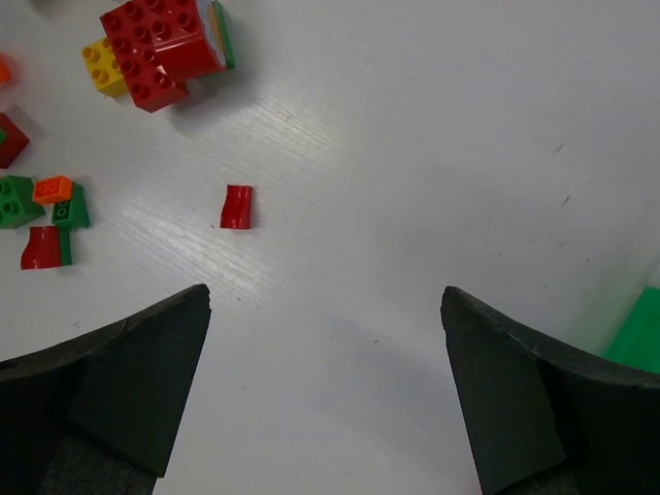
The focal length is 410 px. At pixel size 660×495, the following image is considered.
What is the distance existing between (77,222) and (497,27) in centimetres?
33.3

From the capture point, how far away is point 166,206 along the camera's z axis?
306 mm

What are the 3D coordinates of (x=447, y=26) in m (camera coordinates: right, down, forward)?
(0.075, -0.151, 0.277)

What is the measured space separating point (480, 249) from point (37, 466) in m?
0.27

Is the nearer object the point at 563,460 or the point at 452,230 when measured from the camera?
the point at 563,460

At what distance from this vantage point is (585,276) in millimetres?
277

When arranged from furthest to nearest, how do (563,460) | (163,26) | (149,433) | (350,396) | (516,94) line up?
(350,396) > (516,94) > (163,26) > (149,433) > (563,460)

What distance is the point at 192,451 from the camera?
31.6 cm

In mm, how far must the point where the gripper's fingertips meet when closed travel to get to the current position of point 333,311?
151

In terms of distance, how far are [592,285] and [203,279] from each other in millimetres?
279

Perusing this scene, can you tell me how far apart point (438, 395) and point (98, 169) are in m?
0.31

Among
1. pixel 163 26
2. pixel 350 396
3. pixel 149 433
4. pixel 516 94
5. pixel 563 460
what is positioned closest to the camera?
pixel 563 460

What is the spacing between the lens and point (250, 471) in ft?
1.02

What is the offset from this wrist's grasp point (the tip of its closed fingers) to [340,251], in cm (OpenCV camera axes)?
(0.7, -1.4, 14.5)

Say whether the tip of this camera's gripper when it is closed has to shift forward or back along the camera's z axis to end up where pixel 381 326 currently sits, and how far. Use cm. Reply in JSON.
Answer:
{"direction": "forward", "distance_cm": 14.5}

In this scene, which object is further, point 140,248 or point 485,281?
point 140,248

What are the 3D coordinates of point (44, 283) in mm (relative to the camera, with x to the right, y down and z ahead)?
(-235, 30, 320)

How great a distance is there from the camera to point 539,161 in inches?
10.85

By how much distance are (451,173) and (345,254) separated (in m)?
0.09

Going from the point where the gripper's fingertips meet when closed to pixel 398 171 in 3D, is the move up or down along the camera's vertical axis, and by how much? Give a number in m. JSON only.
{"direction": "up", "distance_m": 0.071}

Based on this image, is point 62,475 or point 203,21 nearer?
point 62,475

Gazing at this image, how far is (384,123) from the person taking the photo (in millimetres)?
285

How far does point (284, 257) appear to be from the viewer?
29.9cm

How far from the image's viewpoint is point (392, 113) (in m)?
0.28

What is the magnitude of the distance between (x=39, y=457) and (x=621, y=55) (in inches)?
13.78

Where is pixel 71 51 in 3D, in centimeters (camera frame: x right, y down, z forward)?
(-20.4, -14.9, 30.6)

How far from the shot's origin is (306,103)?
0.29 metres
